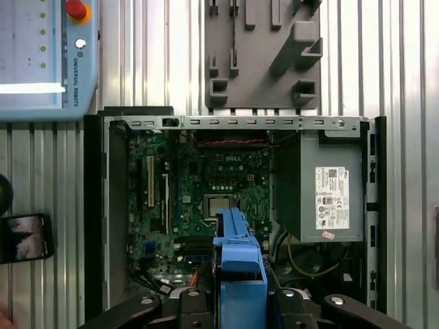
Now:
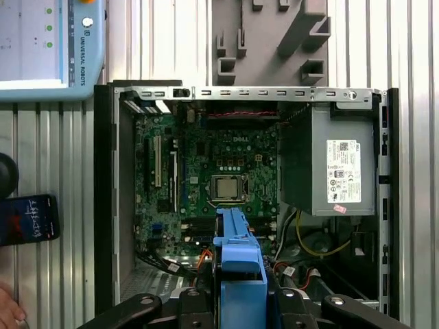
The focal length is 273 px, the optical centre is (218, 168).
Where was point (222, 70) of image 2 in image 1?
[214, 91]
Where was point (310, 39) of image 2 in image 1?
[302, 59]
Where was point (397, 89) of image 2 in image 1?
[385, 117]
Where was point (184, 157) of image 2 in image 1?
[176, 177]
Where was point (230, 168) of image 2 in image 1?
[223, 187]
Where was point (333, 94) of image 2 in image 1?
[321, 122]
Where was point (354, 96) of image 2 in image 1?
[342, 124]
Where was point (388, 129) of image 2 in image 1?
[376, 157]
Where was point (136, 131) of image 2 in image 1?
[129, 150]
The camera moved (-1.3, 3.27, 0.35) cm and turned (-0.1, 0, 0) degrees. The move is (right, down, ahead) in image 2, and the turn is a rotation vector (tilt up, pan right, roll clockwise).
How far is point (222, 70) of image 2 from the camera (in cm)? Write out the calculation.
In image 1: (214, 91)
Lens distortion: small
With the camera's turn undone = (214, 91) rotated by (0.1, 0, 0) degrees = (214, 90)
Parallax in y = 90 − 70 = 20 px
Pixels from centre = 90 − 168 = -78 px
Depth = (focal length × move down − pixels from centre × move ahead) / parallax = (273 × 3.27 − (-78) × 0.35) / 20 = (892.71 − (-27.3)) / 20 = 920.01 / 20 = 46.0 cm
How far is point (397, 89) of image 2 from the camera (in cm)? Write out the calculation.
In image 1: (385, 117)
Lens distortion: small
With the camera's turn undone = (385, 117) rotated by (0.1, 0, 0) degrees = (385, 117)
Parallax in y = 117 − 89 = 28 px
Pixels from centre = 117 − 168 = -51 px
Depth = (focal length × move down − pixels from centre × move ahead) / parallax = (273 × 3.27 − (-51) × 0.35) / 28 = (892.71 − (-17.85)) / 28 = 910.56 / 28 = 32.5 cm
